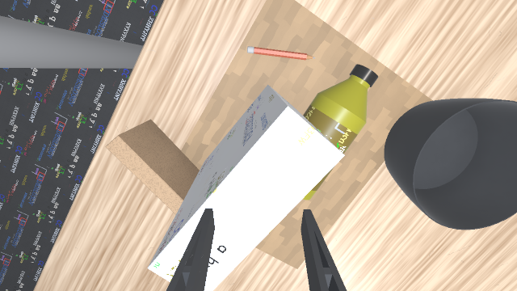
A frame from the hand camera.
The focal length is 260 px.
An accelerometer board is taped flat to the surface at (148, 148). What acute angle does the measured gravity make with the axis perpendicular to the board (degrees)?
Approximately 90 deg.

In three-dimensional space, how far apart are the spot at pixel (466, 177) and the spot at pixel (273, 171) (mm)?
Approximately 367 mm.

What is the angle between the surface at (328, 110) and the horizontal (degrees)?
Approximately 38 deg.

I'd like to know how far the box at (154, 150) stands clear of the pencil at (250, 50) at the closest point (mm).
Approximately 157 mm.

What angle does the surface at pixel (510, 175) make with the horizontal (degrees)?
Approximately 85 deg.

